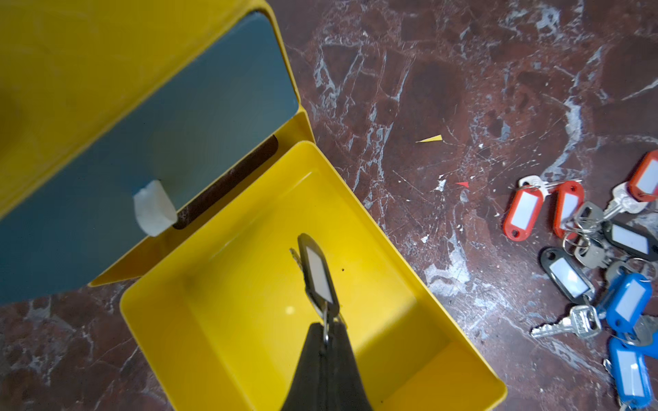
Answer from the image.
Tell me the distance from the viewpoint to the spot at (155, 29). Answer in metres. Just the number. 0.081
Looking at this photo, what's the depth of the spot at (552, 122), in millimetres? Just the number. 216
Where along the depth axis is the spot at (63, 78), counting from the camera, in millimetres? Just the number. 81
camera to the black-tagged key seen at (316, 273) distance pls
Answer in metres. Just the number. 0.109
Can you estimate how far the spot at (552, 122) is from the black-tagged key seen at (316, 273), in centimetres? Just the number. 26.2
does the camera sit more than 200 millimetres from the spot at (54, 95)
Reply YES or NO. NO
